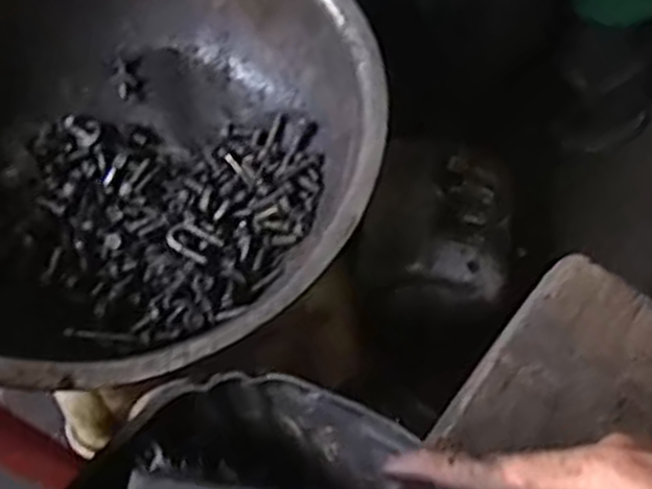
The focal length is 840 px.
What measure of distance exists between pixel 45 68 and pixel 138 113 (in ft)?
0.303

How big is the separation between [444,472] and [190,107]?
1.859 ft

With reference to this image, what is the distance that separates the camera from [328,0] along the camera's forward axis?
707 mm

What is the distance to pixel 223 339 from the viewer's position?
1.886 feet

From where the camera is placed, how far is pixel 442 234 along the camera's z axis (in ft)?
2.593

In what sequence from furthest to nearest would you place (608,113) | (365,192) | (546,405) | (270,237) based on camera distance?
(608,113) → (270,237) → (365,192) → (546,405)

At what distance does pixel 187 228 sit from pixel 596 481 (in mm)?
499

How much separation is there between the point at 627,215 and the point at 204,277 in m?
0.512

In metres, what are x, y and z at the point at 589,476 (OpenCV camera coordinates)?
(0.092, 0.081, 0.290)

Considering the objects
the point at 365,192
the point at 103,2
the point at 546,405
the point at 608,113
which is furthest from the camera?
the point at 608,113

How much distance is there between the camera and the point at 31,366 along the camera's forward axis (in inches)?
22.62

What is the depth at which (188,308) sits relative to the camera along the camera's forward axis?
0.678 m

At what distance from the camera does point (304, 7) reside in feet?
2.422

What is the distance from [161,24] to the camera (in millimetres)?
824

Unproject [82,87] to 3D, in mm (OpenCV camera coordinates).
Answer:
(-233, -150, 810)

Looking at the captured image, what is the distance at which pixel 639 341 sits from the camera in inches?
16.27

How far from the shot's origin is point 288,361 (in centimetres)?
76.3

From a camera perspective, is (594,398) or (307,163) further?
(307,163)

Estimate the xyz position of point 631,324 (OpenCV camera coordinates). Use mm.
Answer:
(153, 40, 416)

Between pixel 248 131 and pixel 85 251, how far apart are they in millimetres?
184

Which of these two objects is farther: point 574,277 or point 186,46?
point 186,46

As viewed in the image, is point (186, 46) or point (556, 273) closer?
point (556, 273)
